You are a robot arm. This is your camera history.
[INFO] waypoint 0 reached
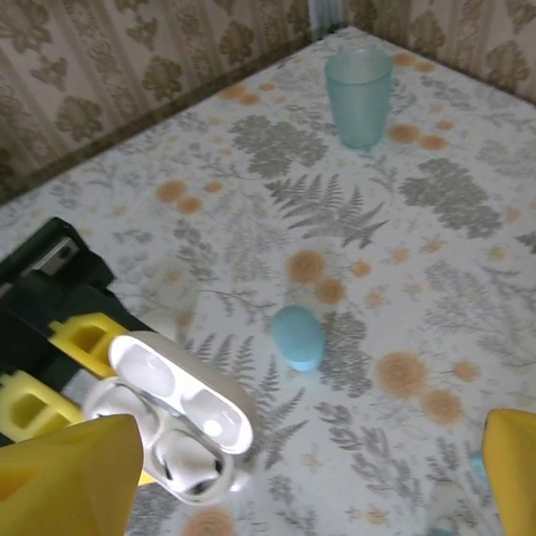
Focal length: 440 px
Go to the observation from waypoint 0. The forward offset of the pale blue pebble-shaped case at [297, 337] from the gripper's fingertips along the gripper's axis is 24.4 centimetres.
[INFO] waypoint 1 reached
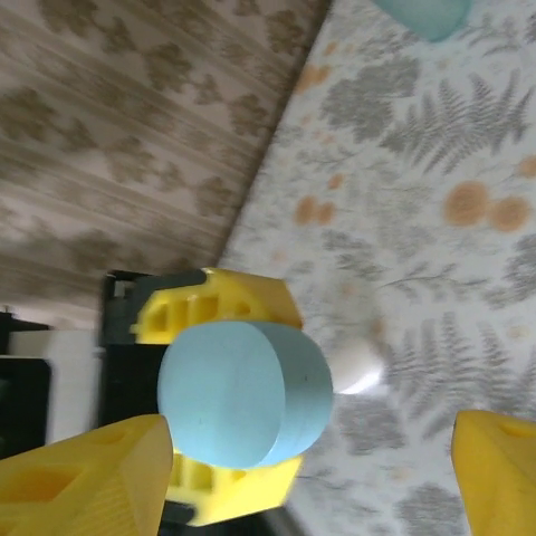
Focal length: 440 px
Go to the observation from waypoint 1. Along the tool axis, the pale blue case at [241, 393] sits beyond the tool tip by 2.0 centimetres.
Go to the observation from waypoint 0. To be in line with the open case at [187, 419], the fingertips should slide 4.2 centimetres to the left.
